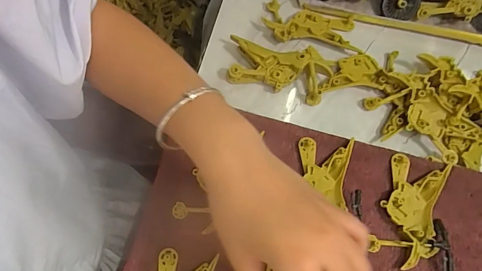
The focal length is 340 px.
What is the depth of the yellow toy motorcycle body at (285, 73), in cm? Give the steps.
Opposite edges: (230, 38), (331, 67)
Actual size ≈ 10.5 cm
Apparent size = √((331 − 230)² + (67 − 38)²) = 105 px
Depth = focal length × actual size / apparent size = 340 × 10.5 / 105 = 34.0 cm
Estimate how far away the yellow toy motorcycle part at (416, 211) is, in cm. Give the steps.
Opposite edges: (430, 171), (408, 270)
Actual size ≈ 8.9 cm
Apparent size = √((430 − 408)² + (270 − 171)²) = 101 px
Depth = focal length × actual size / apparent size = 340 × 8.9 / 101 = 30.0 cm
